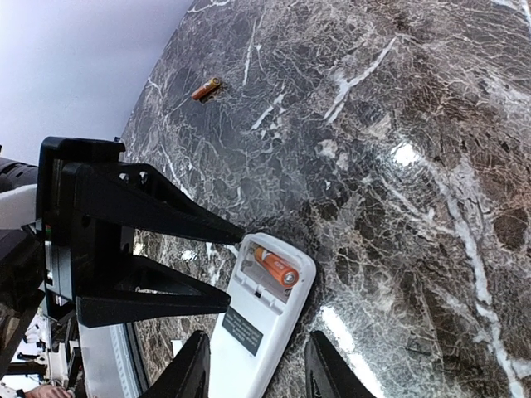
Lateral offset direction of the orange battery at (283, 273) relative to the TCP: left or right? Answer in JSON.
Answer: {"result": "right"}
